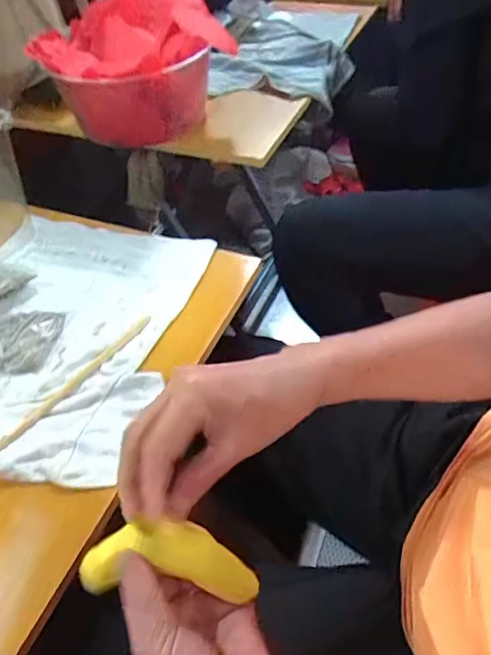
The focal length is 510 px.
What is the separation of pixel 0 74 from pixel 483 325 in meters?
0.765

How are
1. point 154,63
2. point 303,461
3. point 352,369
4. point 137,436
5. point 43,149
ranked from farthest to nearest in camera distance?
point 43,149 → point 154,63 → point 303,461 → point 352,369 → point 137,436

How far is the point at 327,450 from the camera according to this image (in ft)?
1.718

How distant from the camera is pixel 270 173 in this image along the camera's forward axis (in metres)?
1.358

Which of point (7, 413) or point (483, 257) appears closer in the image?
point (7, 413)

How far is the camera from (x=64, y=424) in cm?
44.6

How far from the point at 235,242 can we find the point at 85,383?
1.098 metres

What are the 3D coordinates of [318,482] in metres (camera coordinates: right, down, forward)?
(0.075, 0.159, 0.520)

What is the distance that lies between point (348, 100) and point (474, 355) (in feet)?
2.120

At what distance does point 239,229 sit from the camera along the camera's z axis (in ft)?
4.888

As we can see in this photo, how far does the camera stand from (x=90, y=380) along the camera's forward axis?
476mm

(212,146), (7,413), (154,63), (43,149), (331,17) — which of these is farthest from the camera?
(331,17)

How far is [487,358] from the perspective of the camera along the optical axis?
374 millimetres

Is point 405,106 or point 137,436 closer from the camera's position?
point 137,436

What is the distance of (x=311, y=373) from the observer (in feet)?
1.097

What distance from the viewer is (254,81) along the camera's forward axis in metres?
0.800

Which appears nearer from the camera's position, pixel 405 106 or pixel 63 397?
pixel 63 397

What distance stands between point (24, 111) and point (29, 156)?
8.3 centimetres

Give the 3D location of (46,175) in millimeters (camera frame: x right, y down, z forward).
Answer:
(-345, -263, 897)

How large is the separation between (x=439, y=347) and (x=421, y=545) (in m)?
0.147

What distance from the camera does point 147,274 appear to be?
0.583 metres

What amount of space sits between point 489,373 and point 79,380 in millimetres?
352

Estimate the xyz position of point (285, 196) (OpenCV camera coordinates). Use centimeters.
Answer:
(10.6, -34.8, 138.0)
